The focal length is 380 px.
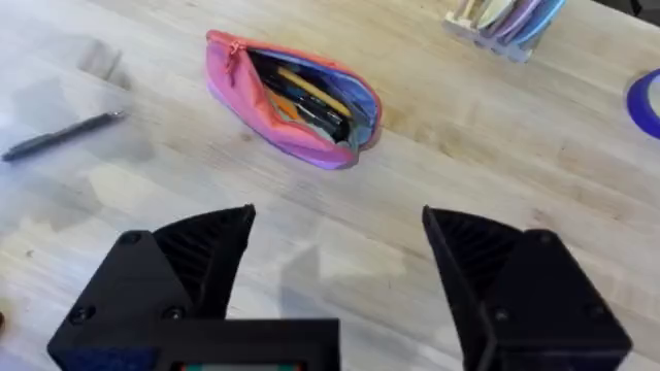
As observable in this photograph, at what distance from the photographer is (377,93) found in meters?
0.500

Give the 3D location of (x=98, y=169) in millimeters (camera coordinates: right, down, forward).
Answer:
(-287, -13, 457)

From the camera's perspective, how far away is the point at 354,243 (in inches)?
17.87

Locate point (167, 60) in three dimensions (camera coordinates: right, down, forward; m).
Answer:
(-0.219, -0.158, 0.495)

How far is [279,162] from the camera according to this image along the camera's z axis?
0.472 meters

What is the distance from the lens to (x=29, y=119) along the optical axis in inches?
18.35

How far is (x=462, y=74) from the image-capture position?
0.514 metres

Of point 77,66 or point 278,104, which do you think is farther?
point 77,66

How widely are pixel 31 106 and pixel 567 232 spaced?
2.258 feet

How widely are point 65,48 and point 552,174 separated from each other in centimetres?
65.3

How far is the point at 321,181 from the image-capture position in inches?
18.47

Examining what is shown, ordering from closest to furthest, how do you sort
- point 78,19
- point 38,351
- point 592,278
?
point 38,351 → point 592,278 → point 78,19

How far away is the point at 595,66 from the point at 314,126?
0.409m

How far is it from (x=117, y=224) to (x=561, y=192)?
0.550 metres

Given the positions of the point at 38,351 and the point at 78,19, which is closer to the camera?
the point at 38,351

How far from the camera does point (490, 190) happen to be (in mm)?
479

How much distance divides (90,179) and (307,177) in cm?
26.2

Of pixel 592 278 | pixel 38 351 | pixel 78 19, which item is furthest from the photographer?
pixel 78 19

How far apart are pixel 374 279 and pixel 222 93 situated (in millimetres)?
292

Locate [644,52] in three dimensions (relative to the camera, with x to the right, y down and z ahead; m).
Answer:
(0.442, -0.184, 0.538)

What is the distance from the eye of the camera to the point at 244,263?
442 mm

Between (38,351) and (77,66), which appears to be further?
(77,66)

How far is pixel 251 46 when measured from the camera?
0.404m
